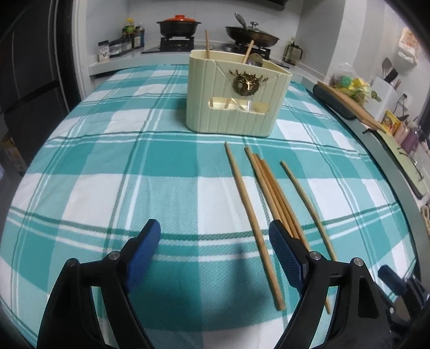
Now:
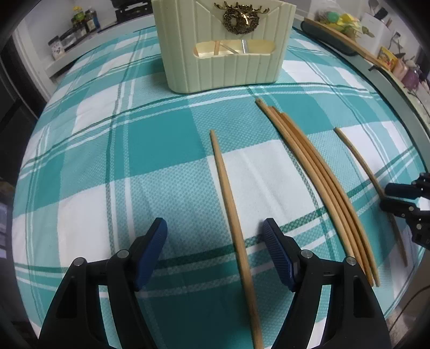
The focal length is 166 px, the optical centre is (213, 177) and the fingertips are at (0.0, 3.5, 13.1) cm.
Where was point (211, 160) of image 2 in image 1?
[200, 179]
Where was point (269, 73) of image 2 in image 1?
[262, 129]
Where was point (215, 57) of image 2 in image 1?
[223, 109]
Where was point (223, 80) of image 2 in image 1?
[225, 128]
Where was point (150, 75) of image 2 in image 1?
[175, 109]
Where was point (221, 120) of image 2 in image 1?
[215, 156]
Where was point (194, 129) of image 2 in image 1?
[194, 157]
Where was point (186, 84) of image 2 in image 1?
[198, 125]
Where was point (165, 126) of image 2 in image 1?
[176, 150]
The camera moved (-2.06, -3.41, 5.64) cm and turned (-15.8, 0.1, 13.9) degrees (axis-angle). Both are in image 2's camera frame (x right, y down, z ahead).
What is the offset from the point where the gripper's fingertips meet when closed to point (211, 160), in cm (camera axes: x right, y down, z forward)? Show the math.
Match in image 1: (200, 179)
Lens distortion: small
With the camera's turn undone = (200, 179) rotated by (15.8, -0.1, -13.9) degrees = (194, 136)
Disparity in y = 136 − 160 = -24 px
Pixels from centre = 136 − 177 = -41 px
Depth = (focal length × move down − pixels from centre × move ahead) ÷ disparity = (166 × (-3.41) − (-41) × 5.64) ÷ (-24) = (-566.06 − (-231.24)) ÷ (-24) = -334.82 ÷ (-24) = 14.0 cm
Right of the camera = (x − centre x) × depth ÷ focal length = (211 − 213) × 14.0 ÷ 166 = -0.2 cm
Down from the camera = (y − centre y) × depth ÷ focal length = (160 − 177) × 14.0 ÷ 166 = -1.4 cm
From the fingertips = (right, down, depth) − fingertips = (-0.2, -1.4, 14.0) − (0.0, 3.5, 13.1) = (-0.2, -4.9, 0.9) cm
Between the fingers? no
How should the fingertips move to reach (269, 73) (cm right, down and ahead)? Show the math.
Match in image 1: (262, 129)
Lens distortion: too large to triangulate
Depth by eye ≈ 17.7 cm
Right of the camera ≈ 7.3 cm
Down from the camera ≈ -13.7 cm
From the fingertips = (right, down, depth) − fingertips = (7.3, -13.7, 17.7) − (0.0, 3.5, 13.1) = (7.3, -17.2, 4.6) cm
Between the fingers? no
